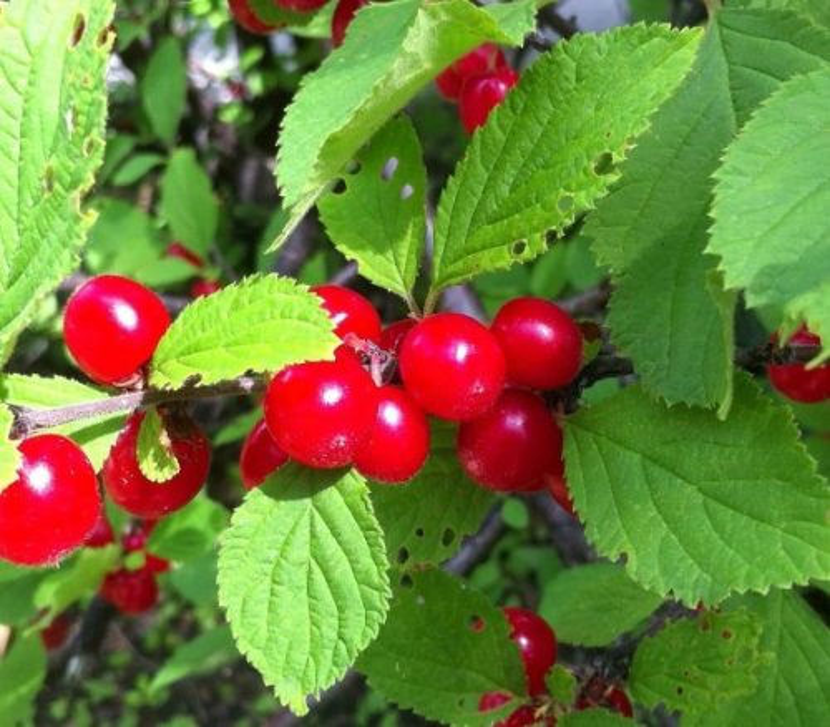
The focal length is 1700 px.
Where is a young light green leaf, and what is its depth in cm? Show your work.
Pixel: (555, 148)
Edge pixels: (432, 294), (664, 29)
Size in pixels = √((664 - 432)² + (294 - 29)²) = 352 px
Actual size ≈ 4.2 cm
Distance from the camera = focal length × actual size / size in pixels = 1700 × 4.2 / 352 = 20.3 cm
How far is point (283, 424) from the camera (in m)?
0.197
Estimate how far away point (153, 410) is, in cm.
20.5
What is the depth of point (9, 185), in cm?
18.9
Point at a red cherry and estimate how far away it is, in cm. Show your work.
Pixel: (321, 410)
Edge pixels: (274, 437), (372, 382)
Size in pixels = √((372 - 274)² + (437 - 382)²) = 112 px
Actual size ≈ 1.3 cm
Distance from the camera = focal length × actual size / size in pixels = 1700 × 1.3 / 112 = 19.7 cm
